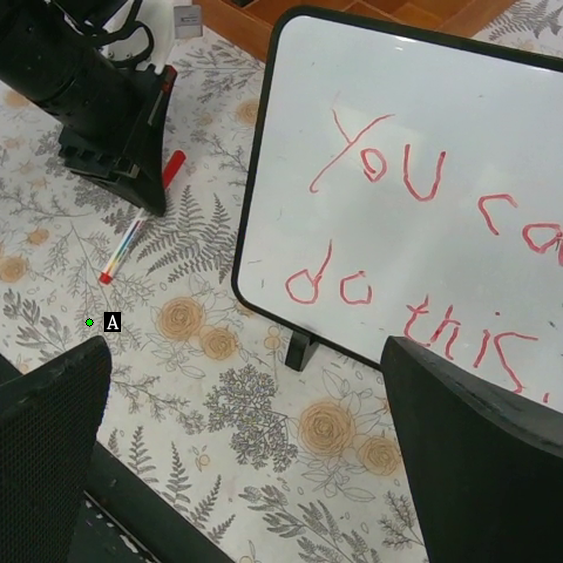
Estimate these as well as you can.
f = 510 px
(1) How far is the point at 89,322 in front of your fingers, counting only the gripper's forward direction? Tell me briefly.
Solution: Around 0.172 m forward.
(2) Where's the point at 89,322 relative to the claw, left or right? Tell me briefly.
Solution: Going by the photo, left.
